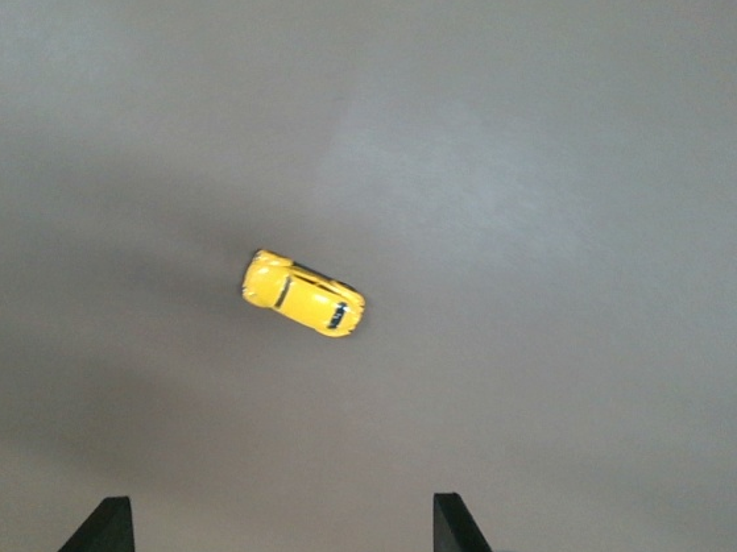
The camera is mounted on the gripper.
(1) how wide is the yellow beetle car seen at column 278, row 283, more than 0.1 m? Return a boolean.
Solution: False
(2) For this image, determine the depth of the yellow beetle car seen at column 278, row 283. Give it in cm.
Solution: Roughly 42.0 cm from the viewpoint.
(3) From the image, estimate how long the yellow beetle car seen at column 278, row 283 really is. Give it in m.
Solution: Roughly 0.103 m.
